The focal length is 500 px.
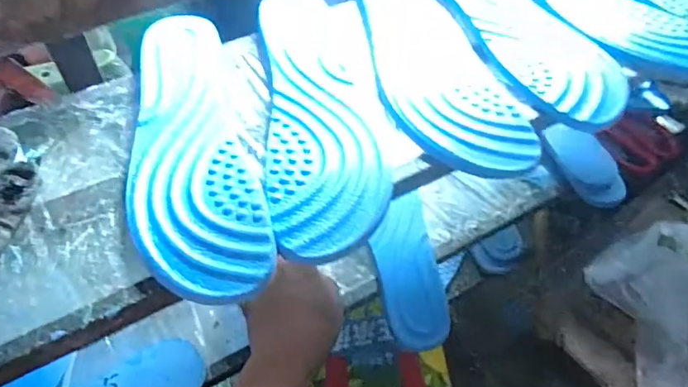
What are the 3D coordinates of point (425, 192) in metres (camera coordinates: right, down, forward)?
(0.090, -0.002, 0.564)

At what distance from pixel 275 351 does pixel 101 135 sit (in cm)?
21.9

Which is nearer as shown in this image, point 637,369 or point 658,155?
point 637,369

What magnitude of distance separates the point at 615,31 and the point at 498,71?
0.438 feet

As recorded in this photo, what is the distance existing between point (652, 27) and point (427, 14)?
19.9cm

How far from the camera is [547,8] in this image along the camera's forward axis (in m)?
0.475

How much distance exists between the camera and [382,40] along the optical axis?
431 mm

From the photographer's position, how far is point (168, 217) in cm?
31.4

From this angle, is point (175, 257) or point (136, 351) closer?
point (175, 257)

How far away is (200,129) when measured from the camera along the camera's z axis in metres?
0.365

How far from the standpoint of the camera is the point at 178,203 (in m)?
0.322

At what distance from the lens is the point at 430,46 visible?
1.412 ft

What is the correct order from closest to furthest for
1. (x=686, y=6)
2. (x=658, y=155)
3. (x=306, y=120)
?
(x=306, y=120) → (x=686, y=6) → (x=658, y=155)

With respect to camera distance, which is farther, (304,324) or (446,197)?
(446,197)

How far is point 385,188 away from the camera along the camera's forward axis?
0.334 meters

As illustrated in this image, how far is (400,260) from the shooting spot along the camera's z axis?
1.713 feet

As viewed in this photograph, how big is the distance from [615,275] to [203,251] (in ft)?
1.345

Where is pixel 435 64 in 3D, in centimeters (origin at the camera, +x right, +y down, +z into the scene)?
(7.5, -10.6, 41.4)

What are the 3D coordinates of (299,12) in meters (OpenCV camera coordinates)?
(-0.040, -0.161, 0.439)

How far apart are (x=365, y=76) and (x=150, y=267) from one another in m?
0.219

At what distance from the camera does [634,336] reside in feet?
1.549

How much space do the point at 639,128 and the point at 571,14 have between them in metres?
0.256

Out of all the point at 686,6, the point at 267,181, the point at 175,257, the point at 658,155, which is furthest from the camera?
the point at 658,155
